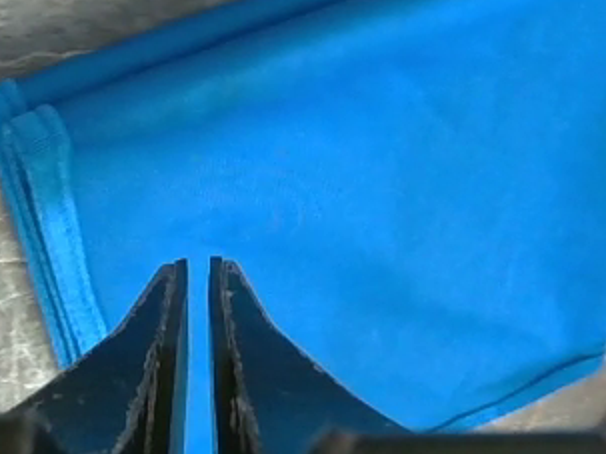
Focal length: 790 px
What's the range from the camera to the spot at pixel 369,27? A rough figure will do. Around 7 inches.
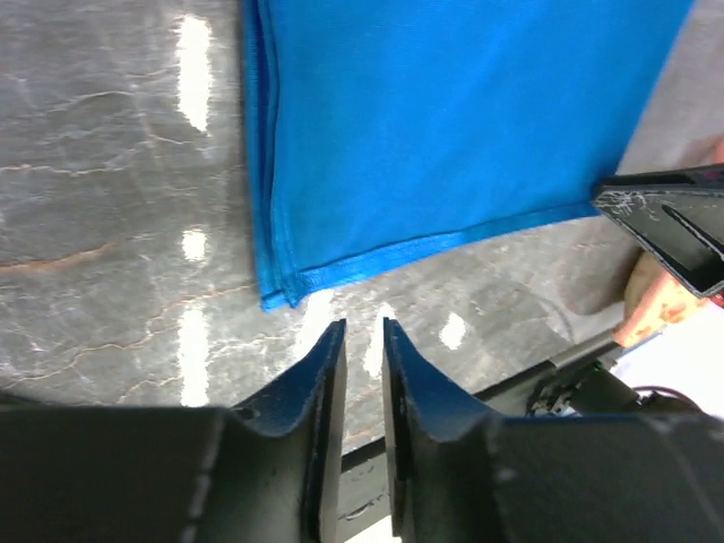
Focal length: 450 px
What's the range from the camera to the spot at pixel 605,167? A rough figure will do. Around 11 inches.
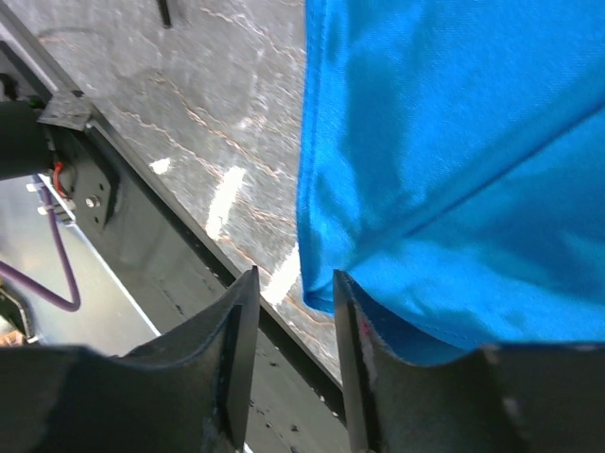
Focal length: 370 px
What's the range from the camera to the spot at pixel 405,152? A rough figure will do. Around 6 inches.
